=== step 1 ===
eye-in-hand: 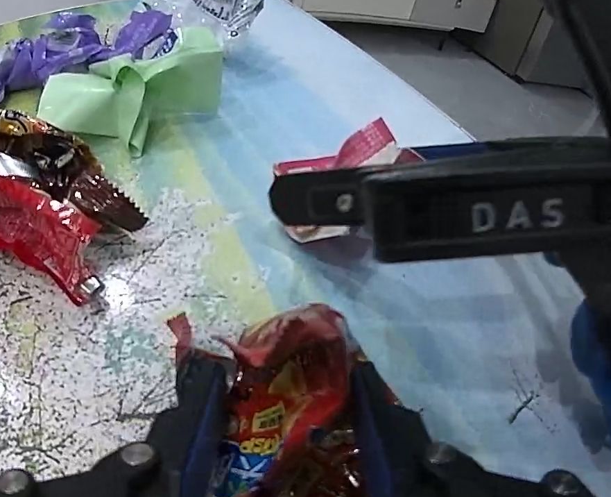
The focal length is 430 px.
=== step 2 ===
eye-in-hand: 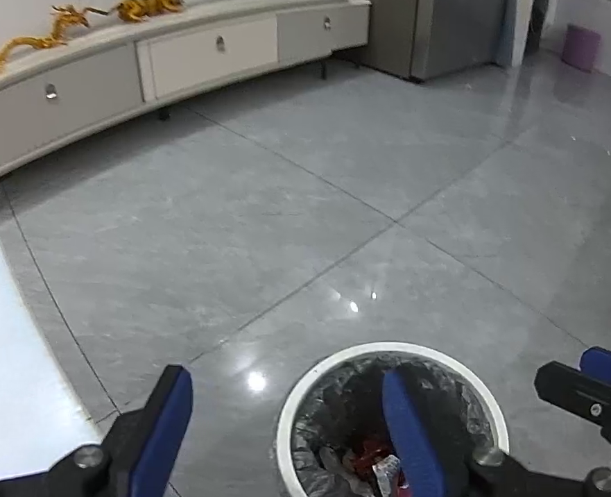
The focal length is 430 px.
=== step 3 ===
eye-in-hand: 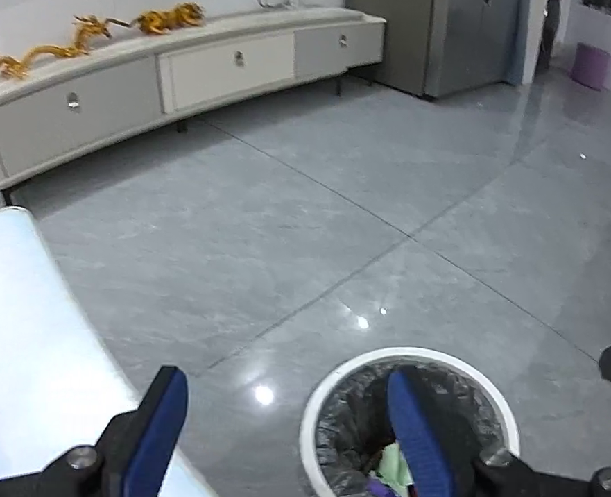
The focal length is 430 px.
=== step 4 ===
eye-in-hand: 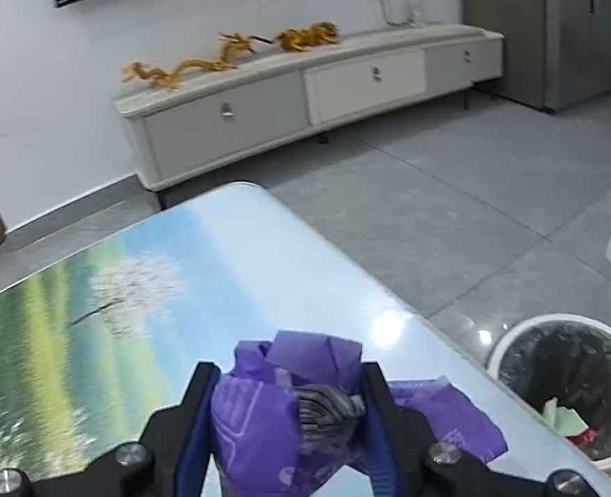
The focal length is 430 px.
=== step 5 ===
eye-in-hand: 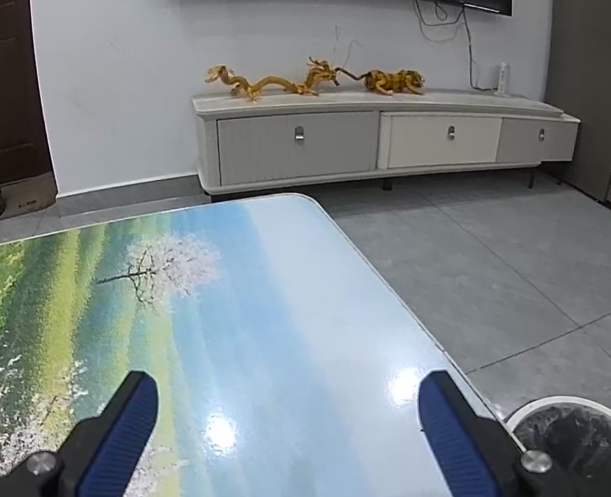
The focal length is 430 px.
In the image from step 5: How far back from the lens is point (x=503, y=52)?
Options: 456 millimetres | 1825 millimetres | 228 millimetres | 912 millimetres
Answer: 1825 millimetres
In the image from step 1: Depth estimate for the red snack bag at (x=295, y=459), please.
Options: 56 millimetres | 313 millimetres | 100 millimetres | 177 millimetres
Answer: 100 millimetres
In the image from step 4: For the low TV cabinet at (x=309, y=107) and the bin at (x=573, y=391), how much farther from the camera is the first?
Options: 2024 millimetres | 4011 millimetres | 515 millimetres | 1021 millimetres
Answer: 1021 millimetres
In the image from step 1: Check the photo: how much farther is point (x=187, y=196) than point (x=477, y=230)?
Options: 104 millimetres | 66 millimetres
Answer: 104 millimetres
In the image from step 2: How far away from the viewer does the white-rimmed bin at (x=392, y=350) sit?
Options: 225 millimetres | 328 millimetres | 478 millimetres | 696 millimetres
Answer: 478 millimetres
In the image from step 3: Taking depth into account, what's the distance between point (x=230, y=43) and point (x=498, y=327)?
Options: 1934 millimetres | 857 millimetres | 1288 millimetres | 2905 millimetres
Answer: 1288 millimetres
